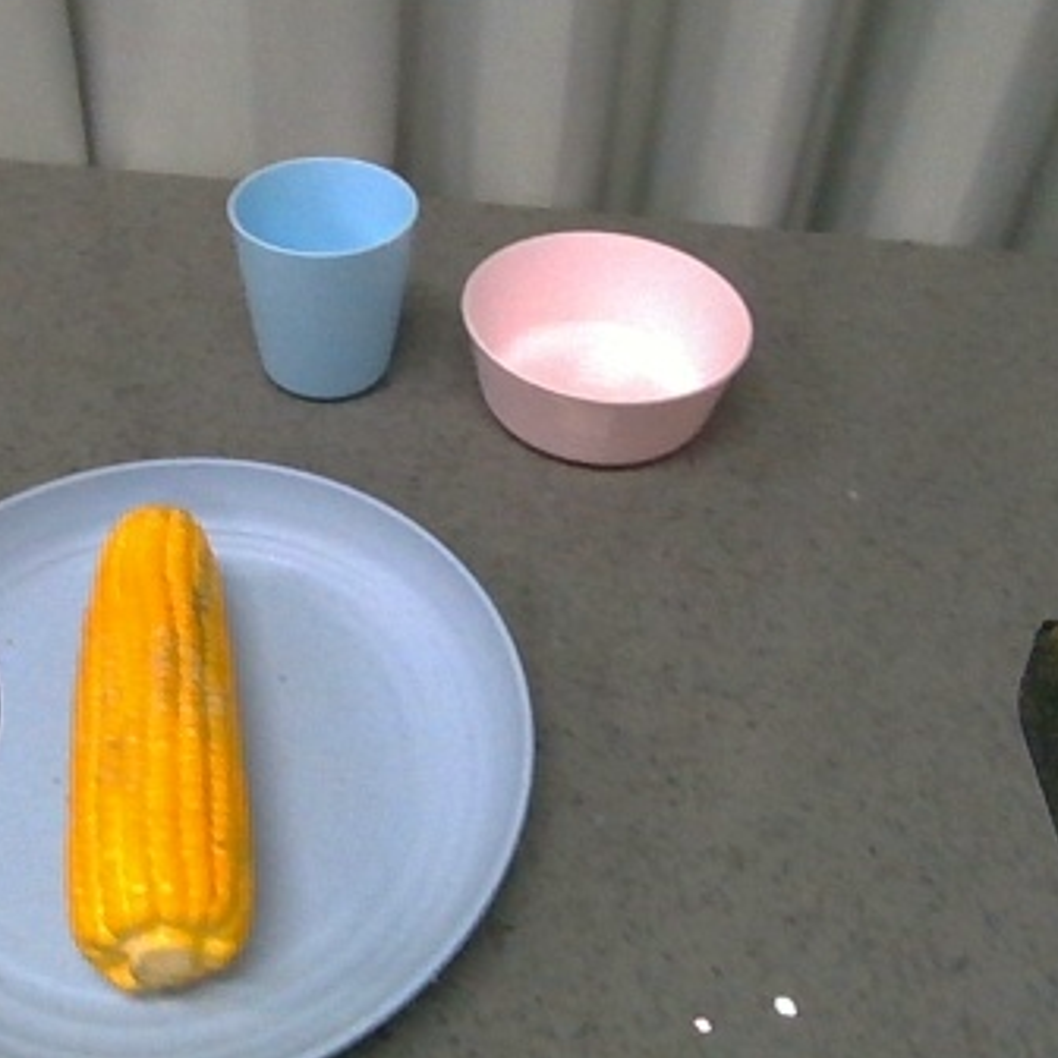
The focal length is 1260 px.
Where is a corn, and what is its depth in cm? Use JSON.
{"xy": [159, 854], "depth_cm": 31.8}
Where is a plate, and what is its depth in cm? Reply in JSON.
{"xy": [382, 675], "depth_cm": 41.9}
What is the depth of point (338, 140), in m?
0.671
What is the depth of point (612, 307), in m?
0.573
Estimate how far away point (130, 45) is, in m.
0.661
